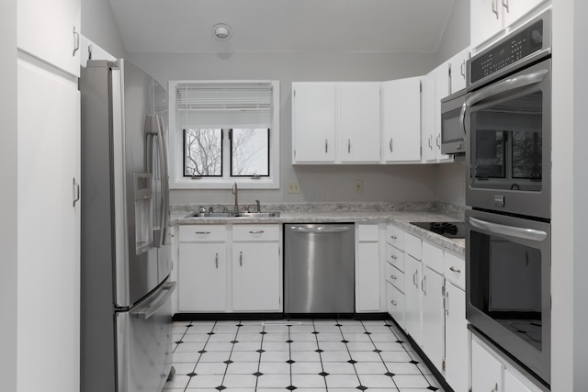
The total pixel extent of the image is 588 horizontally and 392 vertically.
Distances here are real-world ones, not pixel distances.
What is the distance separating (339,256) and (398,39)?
211cm

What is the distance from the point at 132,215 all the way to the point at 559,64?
169cm

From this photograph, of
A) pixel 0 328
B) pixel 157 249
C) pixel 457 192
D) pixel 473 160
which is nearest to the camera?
pixel 0 328

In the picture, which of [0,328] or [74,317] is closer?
[0,328]

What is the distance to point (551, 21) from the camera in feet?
4.25

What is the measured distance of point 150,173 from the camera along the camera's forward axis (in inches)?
90.3

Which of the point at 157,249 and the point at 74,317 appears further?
the point at 157,249

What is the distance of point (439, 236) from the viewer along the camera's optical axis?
8.61 ft

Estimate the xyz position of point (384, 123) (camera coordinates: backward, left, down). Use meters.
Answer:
(-4.18, -0.80, -0.64)

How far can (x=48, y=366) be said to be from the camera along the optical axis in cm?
169

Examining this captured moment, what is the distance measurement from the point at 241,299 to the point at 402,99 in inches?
86.1

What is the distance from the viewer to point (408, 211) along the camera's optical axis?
4590 mm

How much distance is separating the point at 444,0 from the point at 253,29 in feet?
5.54

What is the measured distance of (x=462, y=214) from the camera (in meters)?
3.90

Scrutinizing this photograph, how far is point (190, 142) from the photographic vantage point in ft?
15.6

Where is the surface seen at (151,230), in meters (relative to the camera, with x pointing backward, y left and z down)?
(-2.30, 0.69, 0.17)

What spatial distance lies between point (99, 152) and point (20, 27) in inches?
25.5

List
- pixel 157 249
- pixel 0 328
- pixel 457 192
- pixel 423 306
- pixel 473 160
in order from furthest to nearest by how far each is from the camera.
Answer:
pixel 457 192, pixel 423 306, pixel 157 249, pixel 473 160, pixel 0 328

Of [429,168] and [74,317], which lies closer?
[74,317]

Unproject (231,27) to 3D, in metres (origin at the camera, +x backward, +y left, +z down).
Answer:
(-4.30, 0.57, -1.53)

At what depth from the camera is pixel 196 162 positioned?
4.74 m

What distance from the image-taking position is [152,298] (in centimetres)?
237

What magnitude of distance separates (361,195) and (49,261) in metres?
3.33
